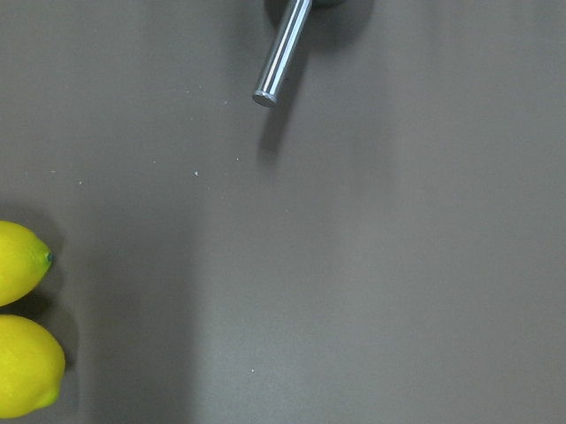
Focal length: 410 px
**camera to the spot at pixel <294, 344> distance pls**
0.350 metres

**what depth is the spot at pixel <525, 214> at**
0.358 metres

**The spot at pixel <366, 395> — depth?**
0.351 metres

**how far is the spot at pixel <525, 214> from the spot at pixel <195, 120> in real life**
0.299 metres

